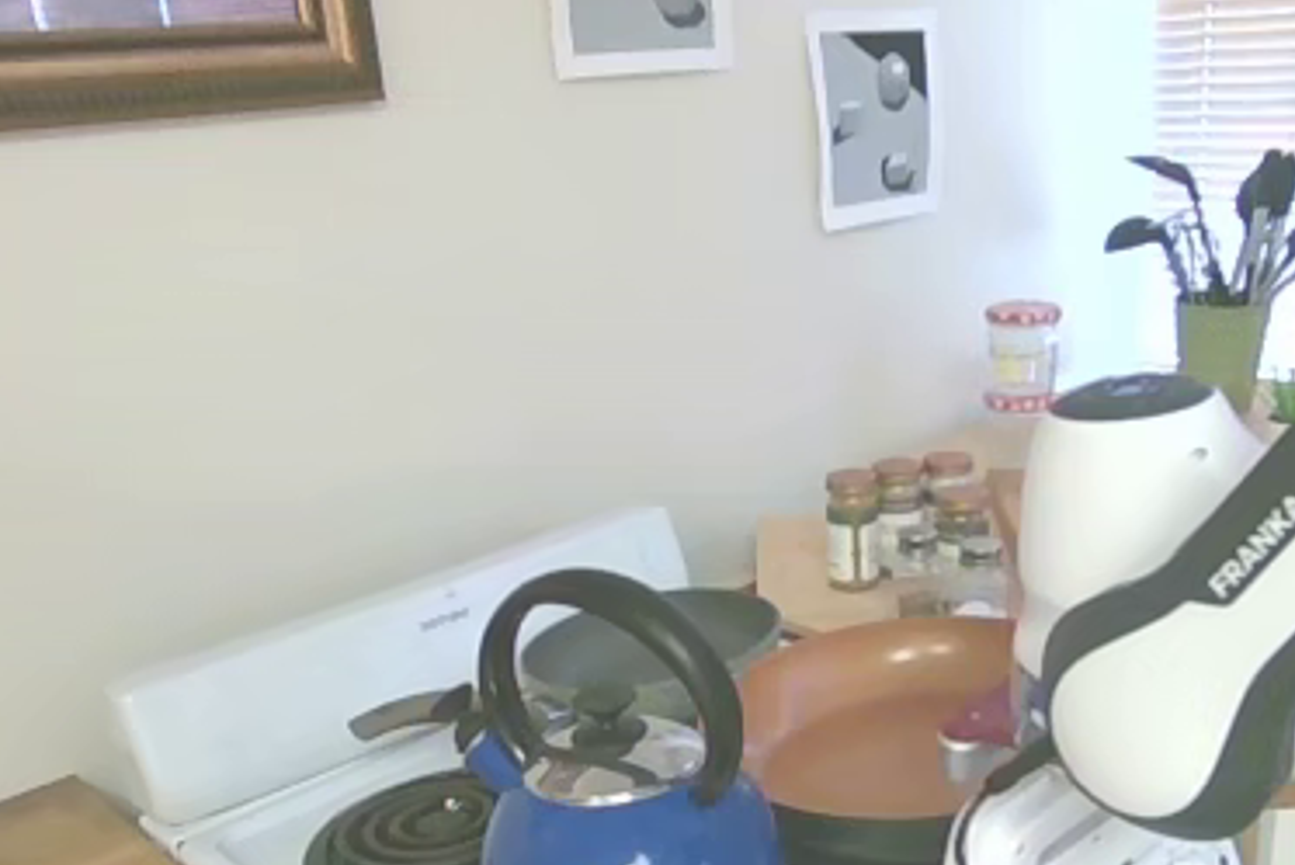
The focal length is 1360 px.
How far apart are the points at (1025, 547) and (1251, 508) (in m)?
0.177
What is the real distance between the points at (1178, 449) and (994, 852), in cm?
19.5
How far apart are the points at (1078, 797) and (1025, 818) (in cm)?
3.6
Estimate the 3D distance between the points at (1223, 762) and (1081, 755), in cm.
5.3
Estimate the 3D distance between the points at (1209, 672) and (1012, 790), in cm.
17.8
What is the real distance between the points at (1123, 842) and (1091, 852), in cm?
2.8
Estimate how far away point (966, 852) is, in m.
0.615
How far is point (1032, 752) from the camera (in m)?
0.627
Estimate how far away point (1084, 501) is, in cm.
57.0
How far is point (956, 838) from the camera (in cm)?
62.9
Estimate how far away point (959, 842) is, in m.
0.616
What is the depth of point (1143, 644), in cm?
47.3
